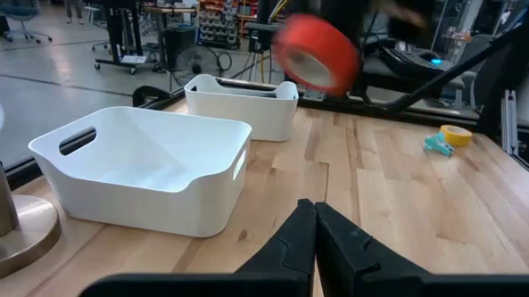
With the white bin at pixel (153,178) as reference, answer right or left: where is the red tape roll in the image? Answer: Right.
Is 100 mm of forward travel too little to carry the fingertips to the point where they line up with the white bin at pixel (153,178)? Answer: Yes.
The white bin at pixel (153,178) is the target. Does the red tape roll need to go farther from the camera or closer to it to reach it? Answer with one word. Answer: Farther.
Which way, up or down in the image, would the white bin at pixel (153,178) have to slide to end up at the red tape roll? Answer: Up.
